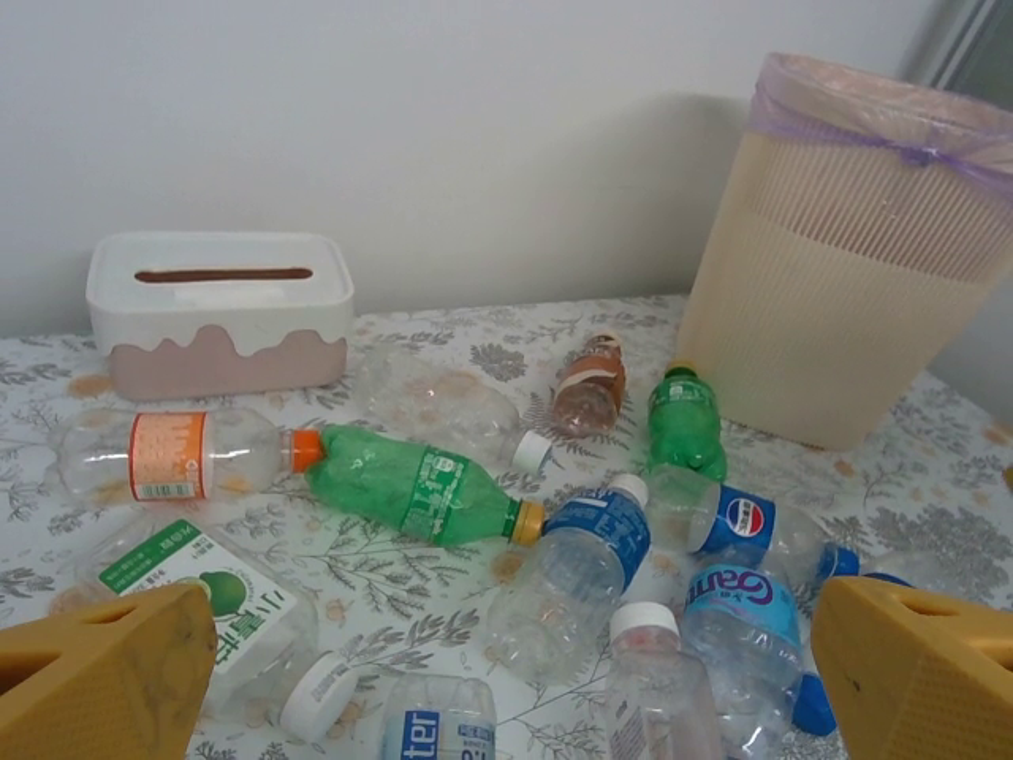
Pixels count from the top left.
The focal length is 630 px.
Can the hand, opened 3 cm, get around the brown bottle seen at <591, 388>? True or false?

false

Which is further into the scene, the tissue box seen at <222, 307> or the orange-label bottle seen at <174, 456>?

the tissue box

I'd like to know which is nearer the camera: the brown bottle seen at <591, 388> or the long green bottle seen at <421, 482>.

the long green bottle

